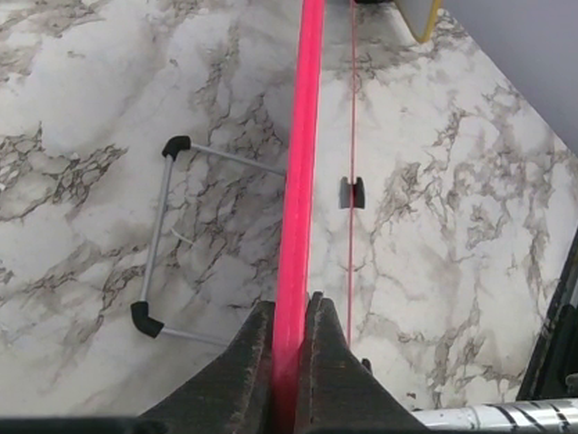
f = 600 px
Any idea how far the point at [467, 377] is from the point at [178, 24]?
(A) 28.0 cm (B) 55.6 cm (C) 19.8 cm (D) 39.4 cm
(D) 39.4 cm

Any idea how far the point at [295, 22] is from the point at [168, 316]?
(A) 35.4 cm (B) 20.7 cm
(A) 35.4 cm

Any idea how far the point at [496, 341] is from the point at [18, 57]?
(A) 15.1 cm (B) 26.4 cm (C) 46.2 cm
(C) 46.2 cm

Which is farther away in this picture, the point at [295, 22] or the point at [168, 316]?
(A) the point at [295, 22] (B) the point at [168, 316]
(A) the point at [295, 22]

